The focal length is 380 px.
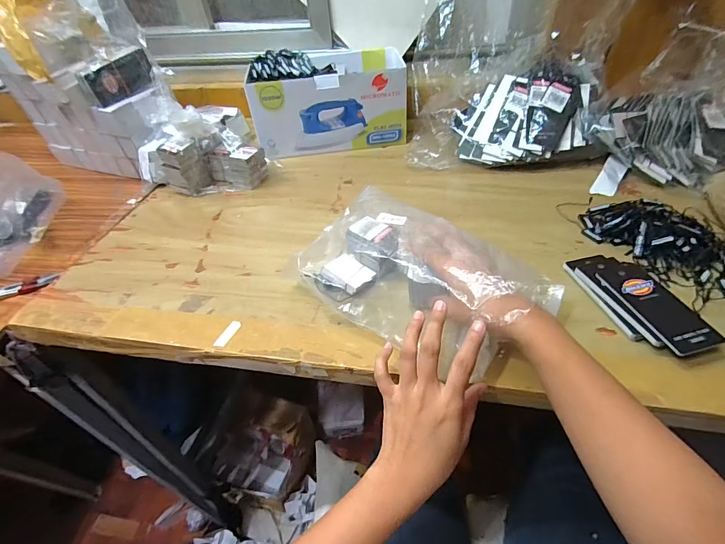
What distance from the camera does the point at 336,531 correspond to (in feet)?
0.92

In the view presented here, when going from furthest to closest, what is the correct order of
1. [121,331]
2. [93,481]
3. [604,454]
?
[93,481]
[121,331]
[604,454]

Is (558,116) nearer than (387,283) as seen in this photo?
No

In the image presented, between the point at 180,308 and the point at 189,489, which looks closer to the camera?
the point at 180,308

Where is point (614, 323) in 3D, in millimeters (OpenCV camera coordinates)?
(252, 51, 378)

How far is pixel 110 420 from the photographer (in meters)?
0.60

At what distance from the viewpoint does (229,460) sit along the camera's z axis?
1.08 metres

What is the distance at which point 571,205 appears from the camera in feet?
1.77

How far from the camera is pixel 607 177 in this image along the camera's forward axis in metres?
0.56

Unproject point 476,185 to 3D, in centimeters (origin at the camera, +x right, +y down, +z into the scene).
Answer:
(17.8, -13.4, 58.7)

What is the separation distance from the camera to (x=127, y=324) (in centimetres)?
42.4

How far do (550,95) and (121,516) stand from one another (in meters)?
1.49

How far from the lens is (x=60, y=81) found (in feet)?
1.95

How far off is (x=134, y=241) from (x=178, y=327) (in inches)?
8.14

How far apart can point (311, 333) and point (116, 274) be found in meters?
0.29

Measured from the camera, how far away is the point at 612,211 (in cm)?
49.7

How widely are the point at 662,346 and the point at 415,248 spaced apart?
242 millimetres

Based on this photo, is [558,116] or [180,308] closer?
[180,308]

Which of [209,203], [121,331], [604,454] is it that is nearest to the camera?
[604,454]

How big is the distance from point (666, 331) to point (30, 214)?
848 mm

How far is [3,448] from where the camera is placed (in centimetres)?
91.9

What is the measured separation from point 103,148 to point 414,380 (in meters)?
0.69

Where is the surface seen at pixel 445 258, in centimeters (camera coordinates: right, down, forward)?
(7.8, -1.2, 35.3)
